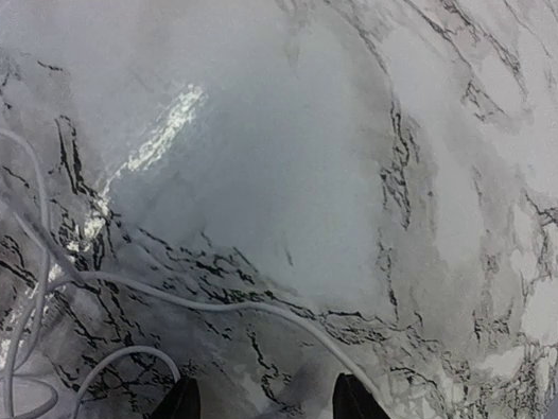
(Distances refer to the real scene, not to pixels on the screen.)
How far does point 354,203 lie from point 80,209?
0.080 metres

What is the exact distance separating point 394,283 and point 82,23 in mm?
127

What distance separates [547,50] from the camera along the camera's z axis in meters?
0.167

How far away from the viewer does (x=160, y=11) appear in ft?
0.299

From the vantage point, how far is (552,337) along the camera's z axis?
166 millimetres

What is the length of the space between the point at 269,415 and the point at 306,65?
11.0 centimetres

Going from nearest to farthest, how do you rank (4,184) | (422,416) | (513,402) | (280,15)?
(4,184) < (280,15) < (422,416) < (513,402)

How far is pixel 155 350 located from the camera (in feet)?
0.299

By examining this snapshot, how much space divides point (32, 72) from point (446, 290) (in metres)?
0.155

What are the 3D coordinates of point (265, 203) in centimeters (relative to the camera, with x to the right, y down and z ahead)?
(-0.4, -0.2, 10.2)

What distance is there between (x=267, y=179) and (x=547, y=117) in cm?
16.9

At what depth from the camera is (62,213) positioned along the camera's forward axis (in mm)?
83

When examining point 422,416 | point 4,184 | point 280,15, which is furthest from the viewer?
point 422,416

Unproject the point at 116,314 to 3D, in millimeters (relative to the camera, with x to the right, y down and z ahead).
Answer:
(-43, 28, 87)

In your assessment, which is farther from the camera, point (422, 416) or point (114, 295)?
point (422, 416)

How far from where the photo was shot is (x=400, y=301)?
0.120 metres

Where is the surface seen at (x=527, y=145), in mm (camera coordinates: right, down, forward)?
(124, -31, 151)

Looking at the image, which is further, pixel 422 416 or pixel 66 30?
pixel 422 416

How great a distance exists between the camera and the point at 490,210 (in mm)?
138

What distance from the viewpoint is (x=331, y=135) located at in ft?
0.361

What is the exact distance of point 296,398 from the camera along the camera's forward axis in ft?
0.348

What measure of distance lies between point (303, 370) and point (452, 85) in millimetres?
120

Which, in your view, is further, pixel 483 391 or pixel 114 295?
pixel 483 391
